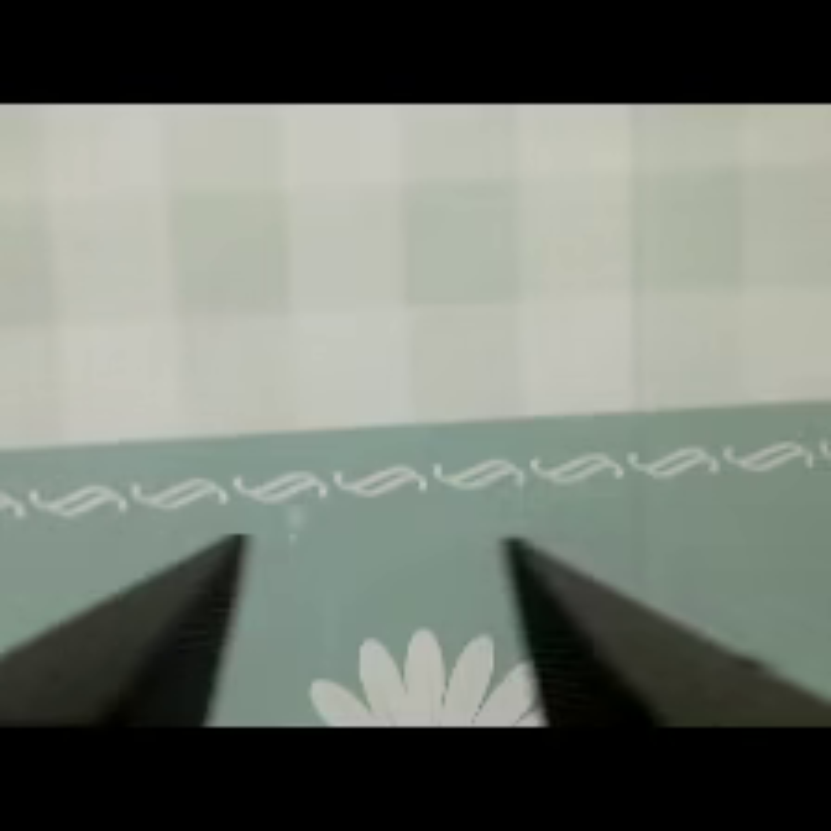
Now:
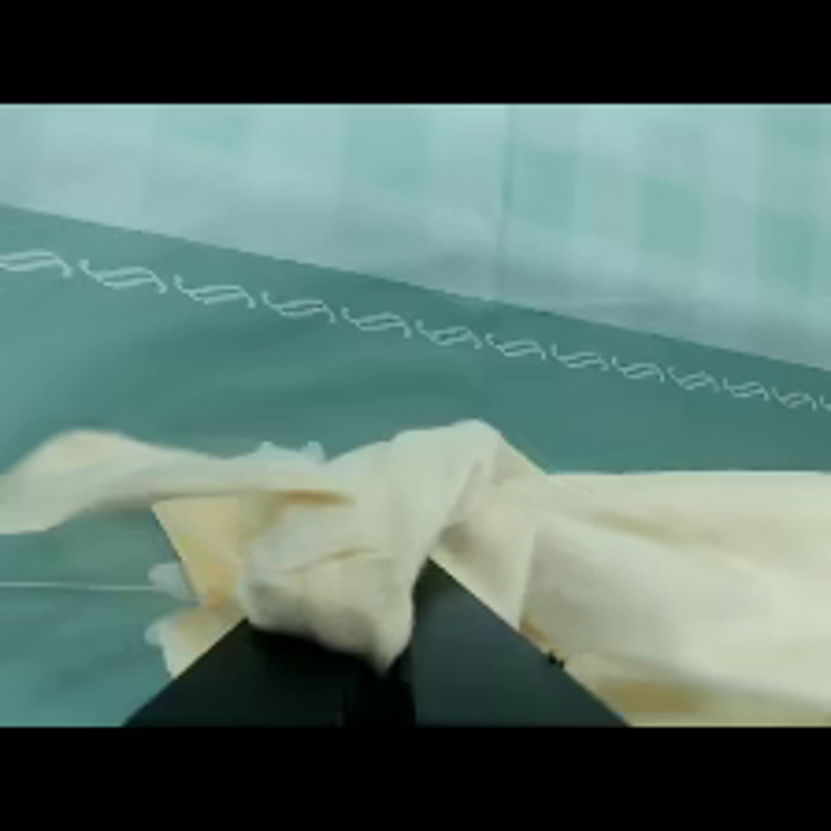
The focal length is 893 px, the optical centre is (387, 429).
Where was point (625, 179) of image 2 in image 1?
[816, 198]
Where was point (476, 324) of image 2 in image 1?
[612, 446]
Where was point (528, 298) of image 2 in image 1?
[683, 396]
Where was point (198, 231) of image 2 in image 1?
[258, 420]
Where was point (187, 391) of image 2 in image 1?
[274, 599]
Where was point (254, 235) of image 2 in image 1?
[321, 408]
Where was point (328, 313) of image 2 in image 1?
[421, 477]
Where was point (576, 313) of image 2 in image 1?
[757, 399]
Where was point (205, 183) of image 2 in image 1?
[258, 363]
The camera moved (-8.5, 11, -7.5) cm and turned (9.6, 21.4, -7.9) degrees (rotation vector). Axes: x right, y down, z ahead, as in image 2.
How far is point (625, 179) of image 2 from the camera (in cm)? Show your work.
In image 1: (816, 198)
Lens distortion: small
Without the rotation = (816, 198) rotated by (-9.6, -21.4, 7.9) degrees = (463, 400)
Disparity in y = 400 - 179 = 221 px
Pixels from centre = 400 - 429 = -29 px
Depth = (focal length * move down - pixels from centre * move ahead) / disparity = (893 * 11 - (-29) * (-7.5)) / 221 = (9823 - 217.5) / 221 = 9605.5 / 221 = 43.5 cm
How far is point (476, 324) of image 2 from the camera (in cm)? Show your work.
In image 1: (612, 446)
Lens distortion: small
Without the rotation = (612, 446) rotated by (-9.6, -21.4, 7.9) degrees = (260, 605)
Disparity in y = 605 - 324 = 281 px
Pixels from centre = 605 - 429 = 176 px
Depth = (focal length * move down - pixels from centre * move ahead) / disparity = (893 * 11 - 176 * (-7.5)) / 281 = (9823 - (-1320)) / 281 = 11143 / 281 = 39.7 cm
